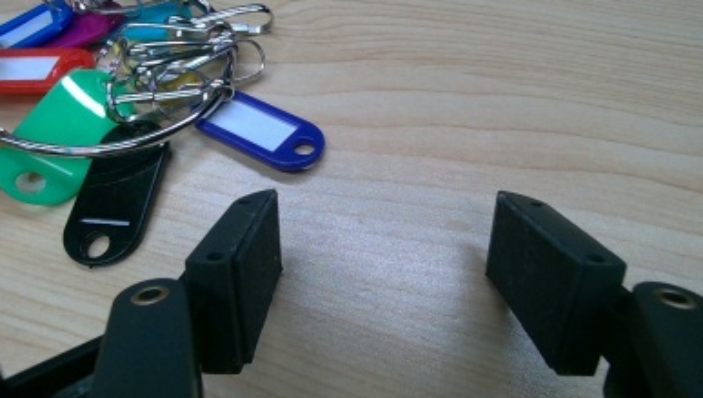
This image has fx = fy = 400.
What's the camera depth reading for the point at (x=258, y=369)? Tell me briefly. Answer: Somewhere near 9.6 cm.
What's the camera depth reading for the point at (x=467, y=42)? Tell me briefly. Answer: Somewhere near 15.4 cm.
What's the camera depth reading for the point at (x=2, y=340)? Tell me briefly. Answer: Somewhere near 9.9 cm.
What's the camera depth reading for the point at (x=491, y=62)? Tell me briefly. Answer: Somewhere near 14.9 cm.
